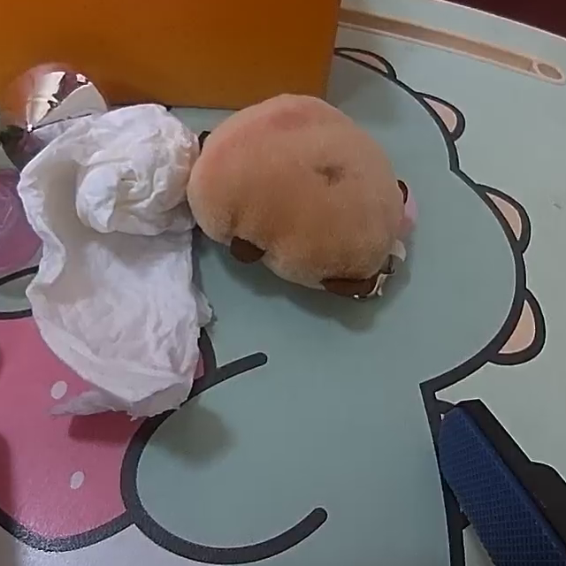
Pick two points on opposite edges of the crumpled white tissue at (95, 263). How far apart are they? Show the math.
Physical size ≈ 3.7 cm
Edges: (38, 268), (193, 257)
Apparent size = √((193 - 38)² + (268 - 257)²) = 155 px
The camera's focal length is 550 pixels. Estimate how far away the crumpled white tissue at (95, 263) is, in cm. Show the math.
Distance = focal length · physical size / apparent size = 550 · 3.7 / 155 = 13.1 cm
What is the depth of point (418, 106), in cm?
19.4
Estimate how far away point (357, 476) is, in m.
0.109
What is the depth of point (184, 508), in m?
0.105
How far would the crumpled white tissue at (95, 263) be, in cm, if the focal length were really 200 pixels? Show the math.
Distance = focal length · physical size / apparent size = 200 · 3.7 / 155 = 4.8 cm
